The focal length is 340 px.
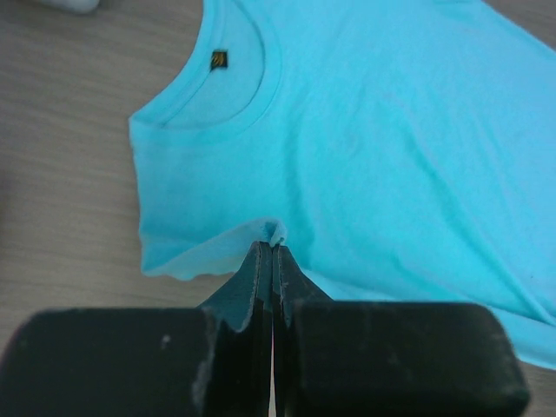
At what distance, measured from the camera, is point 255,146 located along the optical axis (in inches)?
12.48

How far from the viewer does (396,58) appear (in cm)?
36.1

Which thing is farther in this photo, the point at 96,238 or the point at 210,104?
the point at 210,104

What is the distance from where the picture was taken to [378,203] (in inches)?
13.43

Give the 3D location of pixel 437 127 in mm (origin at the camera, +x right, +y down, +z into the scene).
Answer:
(171, -90, 366)

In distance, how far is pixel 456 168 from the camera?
366 millimetres

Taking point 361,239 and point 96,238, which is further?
point 361,239

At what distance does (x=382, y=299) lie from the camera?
0.33 m

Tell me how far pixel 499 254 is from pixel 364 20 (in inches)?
11.33

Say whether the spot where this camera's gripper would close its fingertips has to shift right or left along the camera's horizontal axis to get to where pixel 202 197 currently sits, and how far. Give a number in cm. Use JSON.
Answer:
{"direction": "left", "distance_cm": 6.3}

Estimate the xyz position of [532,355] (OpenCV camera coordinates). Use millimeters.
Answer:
(274, 157, 364)

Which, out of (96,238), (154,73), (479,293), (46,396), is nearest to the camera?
(46,396)

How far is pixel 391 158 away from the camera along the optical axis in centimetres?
35.0

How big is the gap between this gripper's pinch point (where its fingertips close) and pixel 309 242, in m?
0.17

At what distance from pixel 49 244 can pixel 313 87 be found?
0.899 ft

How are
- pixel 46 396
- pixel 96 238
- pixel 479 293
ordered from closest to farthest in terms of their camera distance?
pixel 46 396, pixel 96 238, pixel 479 293

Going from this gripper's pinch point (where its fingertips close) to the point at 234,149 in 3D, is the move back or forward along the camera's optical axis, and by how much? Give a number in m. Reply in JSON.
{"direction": "forward", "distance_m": 0.163}

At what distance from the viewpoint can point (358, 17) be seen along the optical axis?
1.168ft

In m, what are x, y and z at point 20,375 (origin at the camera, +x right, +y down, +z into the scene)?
(-0.023, 0.015, 0.030)

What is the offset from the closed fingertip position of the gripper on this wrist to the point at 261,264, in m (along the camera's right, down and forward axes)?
(-0.003, 0.000, -0.036)

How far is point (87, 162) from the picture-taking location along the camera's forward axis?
0.943 feet

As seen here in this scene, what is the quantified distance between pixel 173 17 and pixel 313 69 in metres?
0.14

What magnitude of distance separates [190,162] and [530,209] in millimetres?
375

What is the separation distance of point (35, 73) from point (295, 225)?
25.9 cm

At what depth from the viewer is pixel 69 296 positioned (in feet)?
0.90

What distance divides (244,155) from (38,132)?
17.2cm

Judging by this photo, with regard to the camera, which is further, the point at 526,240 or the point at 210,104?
the point at 526,240
